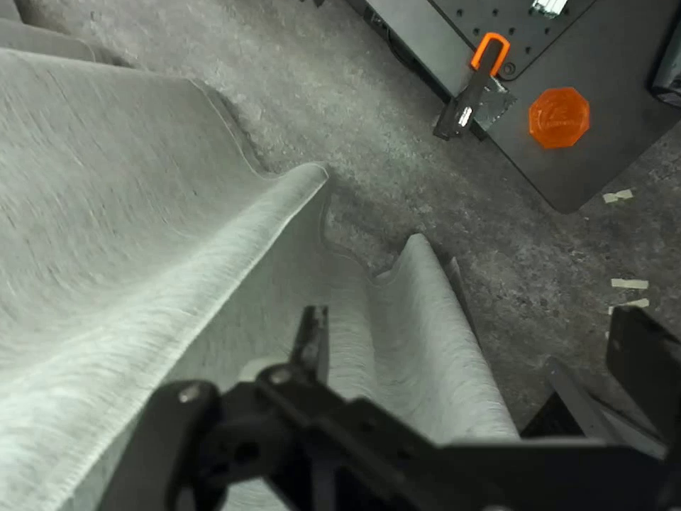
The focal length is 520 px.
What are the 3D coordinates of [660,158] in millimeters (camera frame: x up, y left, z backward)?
(278, -916, -1451)

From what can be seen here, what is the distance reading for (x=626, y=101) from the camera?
0.56m

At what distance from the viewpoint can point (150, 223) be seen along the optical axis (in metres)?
0.78

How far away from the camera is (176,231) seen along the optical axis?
2.754 feet

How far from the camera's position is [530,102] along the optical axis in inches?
22.50

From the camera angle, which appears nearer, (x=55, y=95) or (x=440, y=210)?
(x=55, y=95)

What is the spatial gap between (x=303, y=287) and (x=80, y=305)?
49.3cm

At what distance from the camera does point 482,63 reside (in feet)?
1.77

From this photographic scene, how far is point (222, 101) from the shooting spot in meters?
1.53

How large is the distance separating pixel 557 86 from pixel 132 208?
58.2cm

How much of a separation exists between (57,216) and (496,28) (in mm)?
526

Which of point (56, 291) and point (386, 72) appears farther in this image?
point (386, 72)

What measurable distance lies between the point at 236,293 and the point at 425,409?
11.76 inches

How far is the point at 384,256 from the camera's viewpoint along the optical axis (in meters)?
1.59

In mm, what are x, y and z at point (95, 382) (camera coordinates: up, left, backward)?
(-79, 152, -331)

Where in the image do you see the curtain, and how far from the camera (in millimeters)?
(73, 199), 648 millimeters

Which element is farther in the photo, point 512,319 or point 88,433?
point 512,319

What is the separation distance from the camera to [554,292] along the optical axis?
1572 mm

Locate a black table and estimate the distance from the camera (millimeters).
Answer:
(611,143), 575 millimeters
